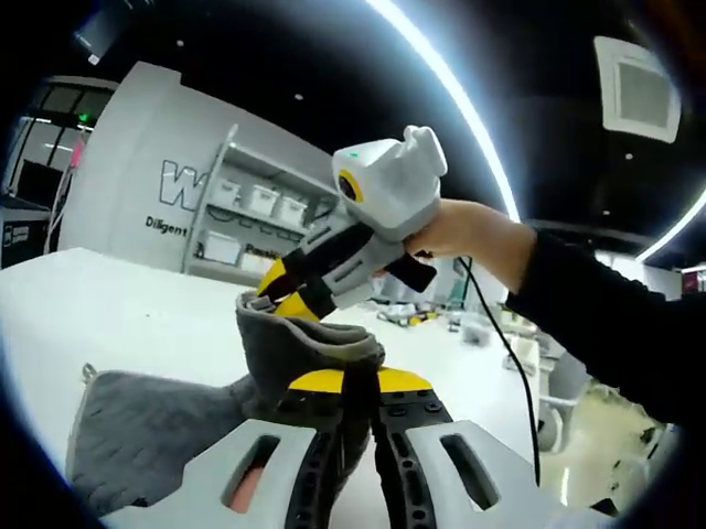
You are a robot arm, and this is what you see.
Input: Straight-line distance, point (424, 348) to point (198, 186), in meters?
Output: 2.661
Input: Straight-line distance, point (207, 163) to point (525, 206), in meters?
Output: 5.273
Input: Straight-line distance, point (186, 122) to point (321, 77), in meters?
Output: 1.600
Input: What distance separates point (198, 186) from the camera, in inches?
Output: 81.4
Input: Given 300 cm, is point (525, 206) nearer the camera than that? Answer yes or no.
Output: no
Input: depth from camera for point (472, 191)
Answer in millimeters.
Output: 3658
